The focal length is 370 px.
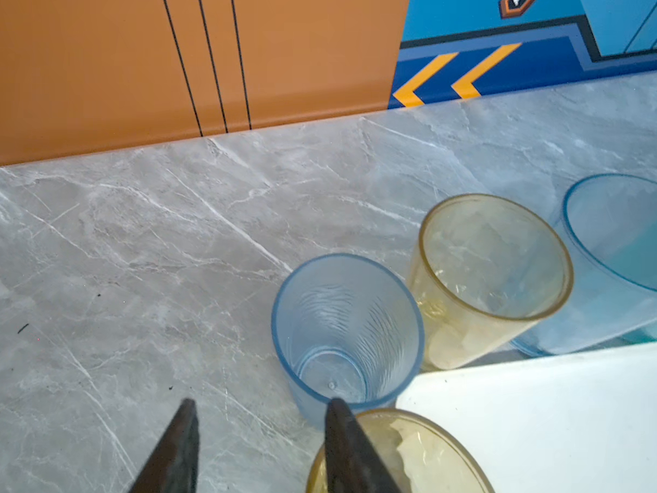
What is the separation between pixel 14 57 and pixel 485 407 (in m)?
0.58

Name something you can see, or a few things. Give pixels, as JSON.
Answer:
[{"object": "yellow glass", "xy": [431, 485]}]

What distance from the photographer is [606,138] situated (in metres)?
0.50

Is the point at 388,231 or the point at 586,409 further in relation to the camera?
the point at 388,231

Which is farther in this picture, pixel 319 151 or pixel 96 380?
pixel 319 151

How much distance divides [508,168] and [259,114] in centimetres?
32.0

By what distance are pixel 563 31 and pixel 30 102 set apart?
697 millimetres

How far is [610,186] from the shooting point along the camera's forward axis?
0.913ft

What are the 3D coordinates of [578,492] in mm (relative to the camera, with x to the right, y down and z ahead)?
(170, 159, 310)

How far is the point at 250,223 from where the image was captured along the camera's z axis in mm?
411

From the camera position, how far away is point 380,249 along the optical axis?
1.326 feet

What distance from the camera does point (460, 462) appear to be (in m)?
0.19

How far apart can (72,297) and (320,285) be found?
282mm

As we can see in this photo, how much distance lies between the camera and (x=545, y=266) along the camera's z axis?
0.824 feet

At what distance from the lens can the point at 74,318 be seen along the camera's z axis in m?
0.34

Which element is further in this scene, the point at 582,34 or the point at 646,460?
the point at 582,34

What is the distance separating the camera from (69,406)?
11.89 inches

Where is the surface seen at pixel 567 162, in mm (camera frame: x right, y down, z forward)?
(271, -95, 477)
